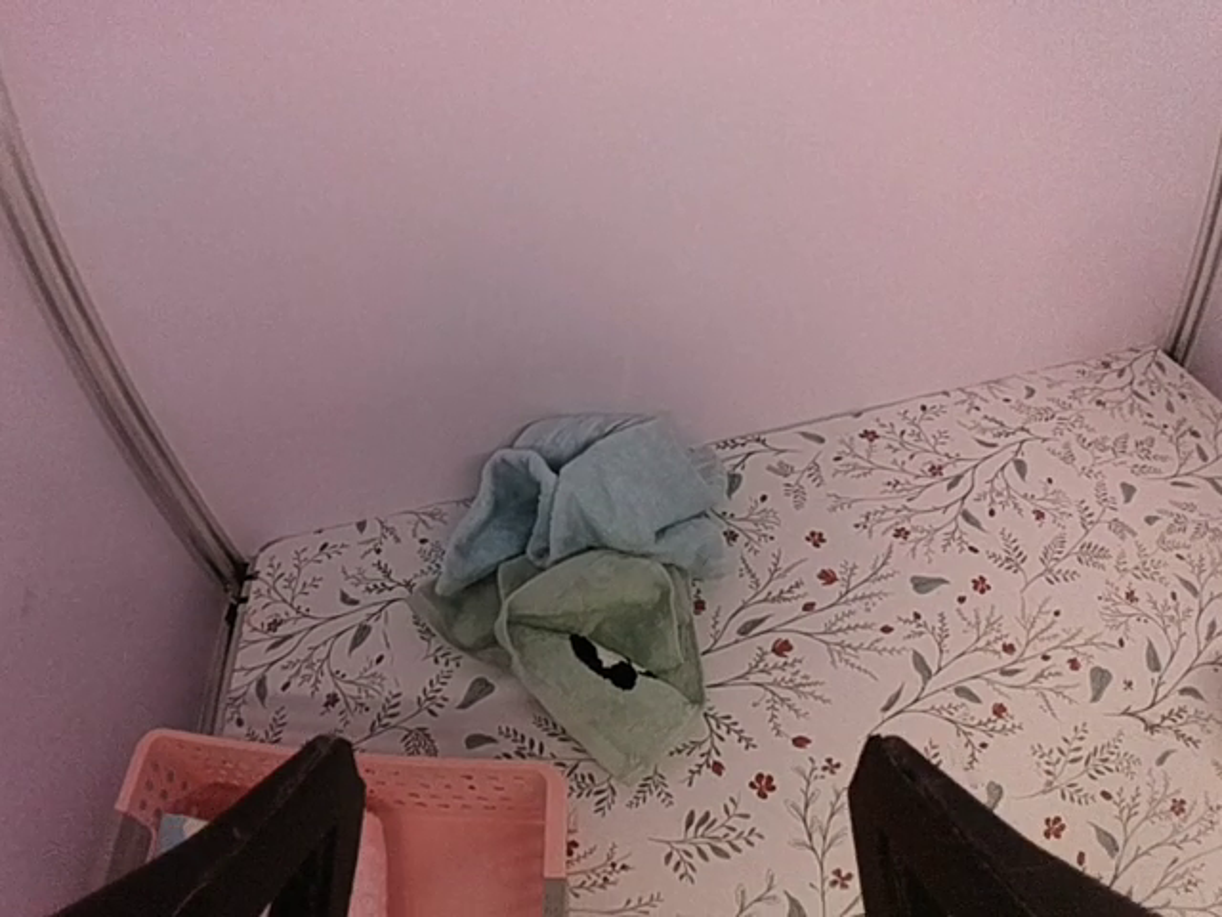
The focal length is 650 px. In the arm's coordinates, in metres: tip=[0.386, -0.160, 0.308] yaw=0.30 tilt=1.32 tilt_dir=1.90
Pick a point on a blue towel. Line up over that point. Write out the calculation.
Blue towel: at (583, 482)
Where the gripper would land: below the image
Offset right in the image ≈ -0.036 m
Offset up in the image ≈ 0.285 m
Image right, in the arm's axes = (cos(yaw), sin(yaw)) = (cos(0.30), sin(0.30)) = (0.955, 0.296)
Image up, in the arm's axes = (-sin(yaw), cos(yaw)) = (-0.296, 0.955)
Move = offset right × image right + offset up × image up = -0.036 × (0.955, 0.296) + 0.285 × (-0.296, 0.955) = (-0.119, 0.262) m
New position = tip + move = (0.386, -0.160) + (-0.119, 0.262) = (0.267, 0.102) m
Distance to move = √((-0.119)² + 0.262²) = 0.288 m
Already lined up (within 0.02 m)? 0.288 ≥ 0.02, so no
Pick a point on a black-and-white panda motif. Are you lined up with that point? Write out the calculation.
Black-and-white panda motif: at (600, 660)
Where the gripper would land: below the image
Offset right in the image ≈ -0.030 m
Offset up in the image ≈ 0.181 m
Image right, in the arm's axes = (cos(yaw), sin(yaw)) = (cos(0.30), sin(0.30)) = (0.955, 0.296)
Image up, in the arm's axes = (-sin(yaw), cos(yaw)) = (-0.296, 0.955)
Move = offset right × image right + offset up × image up = -0.030 × (0.955, 0.296) + 0.181 × (-0.296, 0.955) = (-0.082, 0.164) m
New position = tip + move = (0.386, -0.160) + (-0.082, 0.164) = (0.304, 0.004) m
Distance to move = √((-0.082)² + 0.164²) = 0.183 m
Lined up (within 0.02 m)? 0.183 ≥ 0.02, so no
